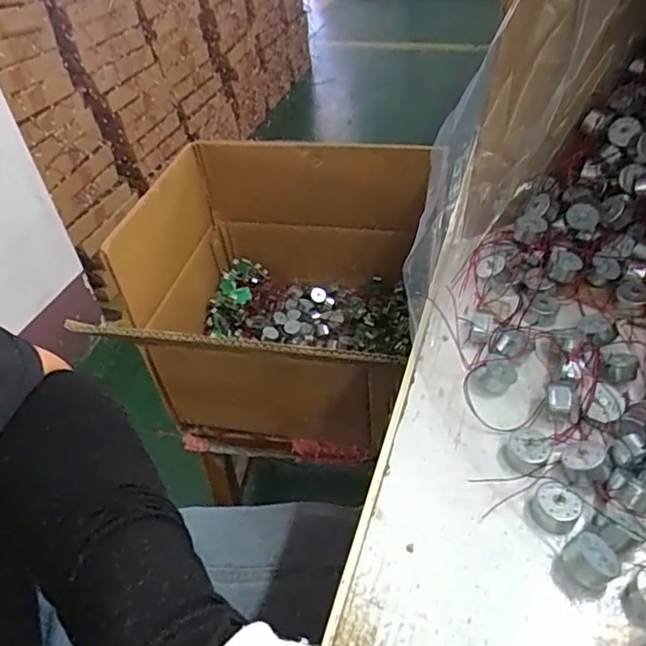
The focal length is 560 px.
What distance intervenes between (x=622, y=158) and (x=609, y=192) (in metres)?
0.028

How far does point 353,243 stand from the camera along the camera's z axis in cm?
81.6

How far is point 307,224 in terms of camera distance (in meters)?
0.816

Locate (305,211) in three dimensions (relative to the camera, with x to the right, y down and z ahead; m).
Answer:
(-0.025, -0.160, 0.799)

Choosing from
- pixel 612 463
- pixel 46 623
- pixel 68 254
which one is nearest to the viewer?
pixel 612 463

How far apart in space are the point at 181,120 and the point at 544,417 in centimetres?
158.7

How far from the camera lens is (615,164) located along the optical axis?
0.437 meters

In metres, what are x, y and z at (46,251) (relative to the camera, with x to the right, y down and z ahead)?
(-0.613, -0.158, 1.232)

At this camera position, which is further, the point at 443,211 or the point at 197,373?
the point at 197,373

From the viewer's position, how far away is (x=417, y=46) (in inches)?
103.79

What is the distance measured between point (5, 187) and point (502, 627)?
124.5 cm

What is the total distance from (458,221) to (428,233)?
12.6 cm

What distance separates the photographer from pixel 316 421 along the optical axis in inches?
26.43

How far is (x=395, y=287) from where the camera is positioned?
817 millimetres

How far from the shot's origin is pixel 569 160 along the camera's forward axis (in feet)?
1.433

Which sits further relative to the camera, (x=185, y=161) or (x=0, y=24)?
(x=0, y=24)

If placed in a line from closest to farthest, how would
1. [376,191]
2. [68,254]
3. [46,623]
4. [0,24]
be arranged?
[46,623]
[376,191]
[0,24]
[68,254]

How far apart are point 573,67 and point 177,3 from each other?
1548 millimetres

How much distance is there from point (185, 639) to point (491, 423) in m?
0.224

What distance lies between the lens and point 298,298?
2.739 ft

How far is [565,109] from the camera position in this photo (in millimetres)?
418

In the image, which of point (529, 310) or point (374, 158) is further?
point (374, 158)

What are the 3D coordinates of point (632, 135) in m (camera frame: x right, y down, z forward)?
(0.245, -0.149, 0.441)
